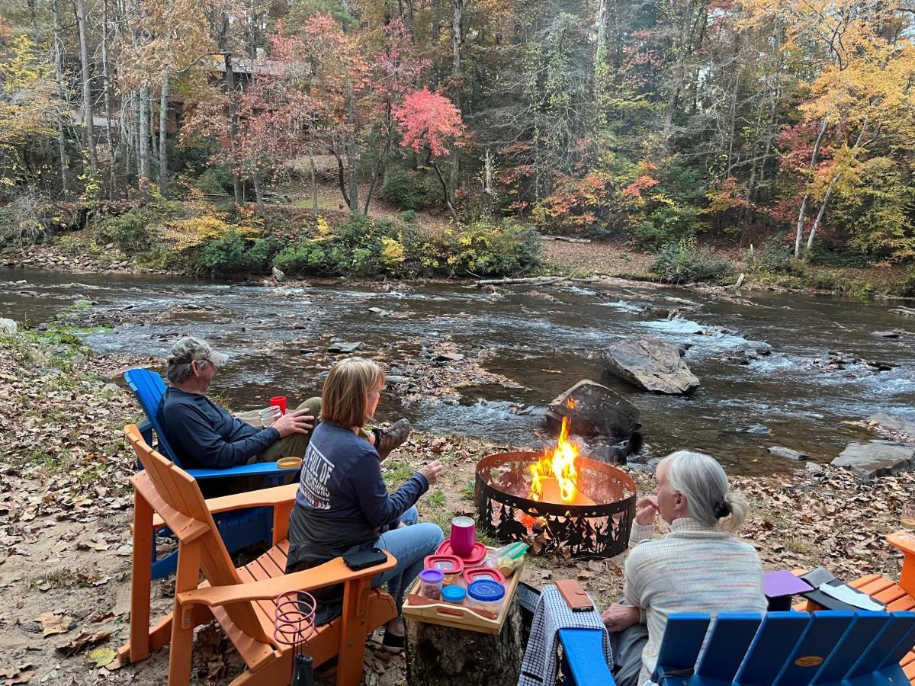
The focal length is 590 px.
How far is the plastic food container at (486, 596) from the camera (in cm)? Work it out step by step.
Edge pixels: (467, 588), (503, 599)
Physical size parallel to the image plane ≈ 15.1 cm
Size in pixels = √((503 − 467)² + (599 − 588)²) = 38 px
Distance = focal length × physical size ÷ size in pixels = 590 × 15.1 ÷ 38 = 234.4 cm
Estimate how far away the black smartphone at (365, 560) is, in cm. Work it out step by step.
Edge pixels: (345, 564), (385, 552)
Physical size parallel to the image plane ≈ 16.7 cm
Size in pixels = √((385 − 345)² + (564 − 552)²) = 42 px
Distance = focal length × physical size ÷ size in pixels = 590 × 16.7 ÷ 42 = 234.6 cm
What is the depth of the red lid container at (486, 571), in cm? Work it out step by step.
Edge pixels: (462, 575), (502, 573)
Physical size parallel to the image plane ≈ 16.9 cm
Size in pixels = √((502 − 462)² + (575 − 573)²) = 40 px
Distance = focal length × physical size ÷ size in pixels = 590 × 16.9 ÷ 40 = 249.3 cm
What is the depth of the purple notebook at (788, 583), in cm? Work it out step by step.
Edge pixels: (763, 592), (814, 588)
Physical size parallel to the image plane ≈ 21.1 cm
Size in pixels = √((814 − 763)² + (592 − 588)²) = 51 px
Distance = focal length × physical size ÷ size in pixels = 590 × 21.1 ÷ 51 = 244.1 cm
